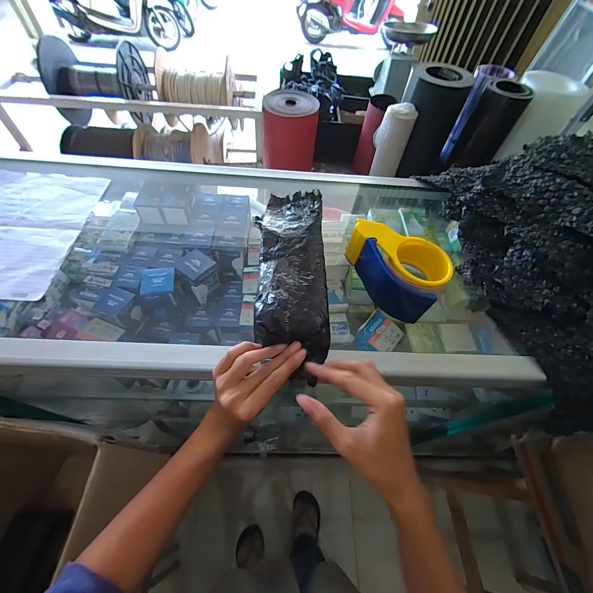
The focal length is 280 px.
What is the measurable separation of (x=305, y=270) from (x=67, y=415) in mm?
722

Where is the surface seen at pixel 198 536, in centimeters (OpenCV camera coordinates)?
(-38.5, 94.5, 111.6)

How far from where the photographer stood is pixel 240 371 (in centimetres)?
27.8

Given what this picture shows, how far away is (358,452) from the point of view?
0.24 meters

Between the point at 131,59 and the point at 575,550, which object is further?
the point at 131,59

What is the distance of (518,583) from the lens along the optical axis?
1.12 metres

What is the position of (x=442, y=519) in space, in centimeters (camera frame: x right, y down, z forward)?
(57.5, 87.9, 111.8)

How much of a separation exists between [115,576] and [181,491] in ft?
0.25

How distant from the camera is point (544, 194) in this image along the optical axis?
1.382 ft

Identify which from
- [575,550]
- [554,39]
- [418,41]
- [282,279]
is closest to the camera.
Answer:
[282,279]

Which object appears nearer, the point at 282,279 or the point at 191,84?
the point at 282,279

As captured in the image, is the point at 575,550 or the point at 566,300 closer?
the point at 566,300

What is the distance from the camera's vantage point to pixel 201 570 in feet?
3.57

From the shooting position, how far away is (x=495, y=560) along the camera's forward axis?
1213 mm

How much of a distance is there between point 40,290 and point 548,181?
28.71 inches

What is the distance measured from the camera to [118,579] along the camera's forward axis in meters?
0.25

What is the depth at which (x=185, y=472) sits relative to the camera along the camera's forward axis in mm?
292

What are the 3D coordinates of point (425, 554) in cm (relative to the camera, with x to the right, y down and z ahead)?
(10.2, 20.4, 22.4)

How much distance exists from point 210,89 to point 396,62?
939 mm

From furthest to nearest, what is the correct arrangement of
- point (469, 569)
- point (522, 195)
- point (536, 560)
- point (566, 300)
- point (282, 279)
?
point (536, 560)
point (469, 569)
point (522, 195)
point (566, 300)
point (282, 279)

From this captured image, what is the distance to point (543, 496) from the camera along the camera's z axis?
1.863 ft

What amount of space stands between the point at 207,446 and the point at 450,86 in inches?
57.65

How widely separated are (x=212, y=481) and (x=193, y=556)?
244 mm
